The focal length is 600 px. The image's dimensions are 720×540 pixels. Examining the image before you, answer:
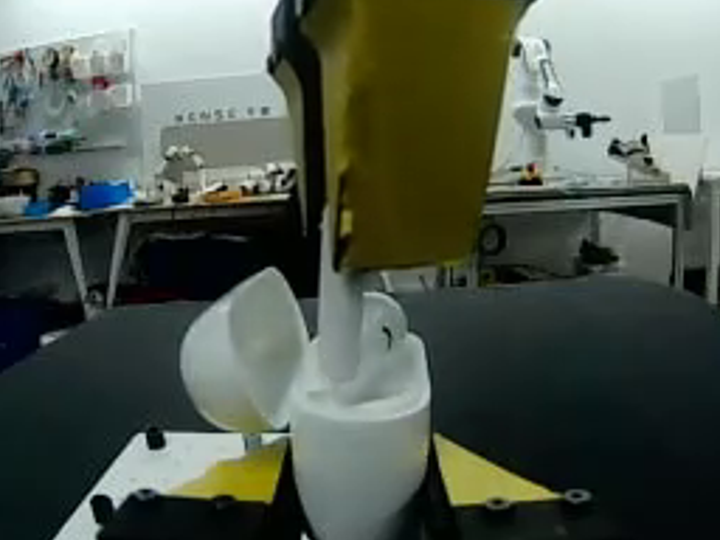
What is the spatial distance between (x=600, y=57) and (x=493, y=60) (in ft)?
10.690

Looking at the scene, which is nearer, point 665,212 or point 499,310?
point 499,310

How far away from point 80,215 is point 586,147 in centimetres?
244.1

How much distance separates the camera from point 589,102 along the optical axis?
2895mm

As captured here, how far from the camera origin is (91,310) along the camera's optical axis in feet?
8.664

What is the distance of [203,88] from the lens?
2.982 metres

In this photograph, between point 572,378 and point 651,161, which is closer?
point 572,378

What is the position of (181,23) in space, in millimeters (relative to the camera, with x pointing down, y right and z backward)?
(-1323, -982, -2932)

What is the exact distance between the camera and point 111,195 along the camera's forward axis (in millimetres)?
2758

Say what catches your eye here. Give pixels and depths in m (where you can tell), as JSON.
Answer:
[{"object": "white earbud case", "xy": [355, 445], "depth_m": 0.092}, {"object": "lid", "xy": [246, 350]}]

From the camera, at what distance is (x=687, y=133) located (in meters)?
2.535

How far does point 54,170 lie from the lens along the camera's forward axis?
3081 mm

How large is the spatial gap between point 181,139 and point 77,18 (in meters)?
1.016

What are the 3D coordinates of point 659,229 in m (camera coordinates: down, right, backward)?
(-0.191, 1.573, -2.839)

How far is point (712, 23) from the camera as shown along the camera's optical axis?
2.782 meters

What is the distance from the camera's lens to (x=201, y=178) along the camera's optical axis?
9.789ft

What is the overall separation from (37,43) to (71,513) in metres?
3.538

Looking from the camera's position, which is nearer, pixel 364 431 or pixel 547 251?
pixel 364 431
